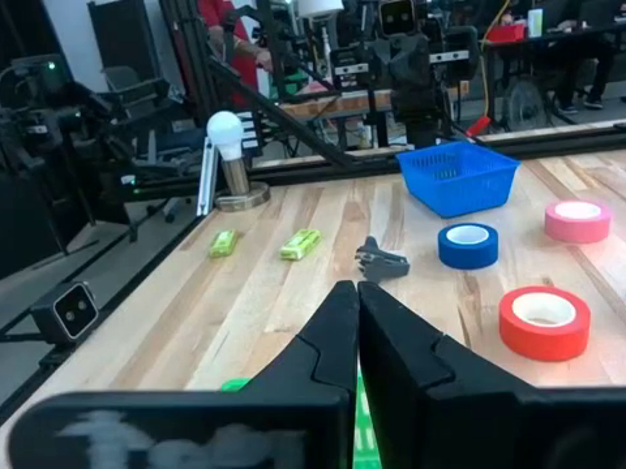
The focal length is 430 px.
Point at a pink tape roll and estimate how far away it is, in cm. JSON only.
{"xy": [577, 216], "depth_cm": 44.1}
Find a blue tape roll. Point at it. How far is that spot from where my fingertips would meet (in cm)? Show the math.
Where the fingertips would meet: pixel (365, 304), depth ≈ 10.9 cm
Blue tape roll: pixel (470, 241), depth ≈ 44.3 cm
Ahead = object depth − fingertip depth = 44.3 − 10.9 = 33.4 cm
Right of the fingertips ≈ 14.1 cm
Down from the fingertips ≈ -0.9 cm
Total distance = √(ahead² + right² + down²) = √(33.4² + 14.1² + (-0.9)²) = 36.3 cm
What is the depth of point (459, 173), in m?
0.64
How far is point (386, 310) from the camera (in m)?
0.09
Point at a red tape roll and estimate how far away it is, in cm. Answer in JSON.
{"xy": [544, 314], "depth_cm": 32.4}
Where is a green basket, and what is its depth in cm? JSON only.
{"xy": [365, 448], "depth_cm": 25.6}
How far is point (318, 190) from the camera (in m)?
0.72
